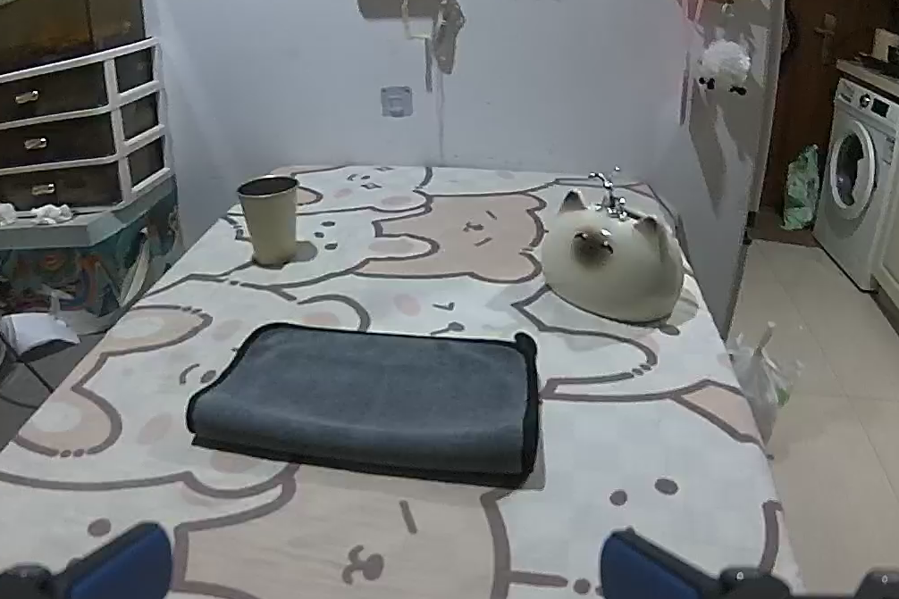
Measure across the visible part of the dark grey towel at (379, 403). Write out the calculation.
Actual span ≈ 30.5 cm
Edge pixels: (194, 395), (537, 411)
Span in the image = sqrt((537 - 194)^2 + (411 - 395)^2) = 343 px
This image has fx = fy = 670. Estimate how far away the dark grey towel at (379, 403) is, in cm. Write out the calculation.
Depth = focal length * actual span / span in the image = 670 * 30.5 / 343 = 59.6 cm
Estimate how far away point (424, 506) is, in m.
0.51
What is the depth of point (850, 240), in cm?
238.3
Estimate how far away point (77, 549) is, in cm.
47.6
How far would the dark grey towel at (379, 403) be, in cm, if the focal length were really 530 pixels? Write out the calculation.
Depth = focal length * actual span / span in the image = 530 * 30.5 / 343 = 47.1 cm
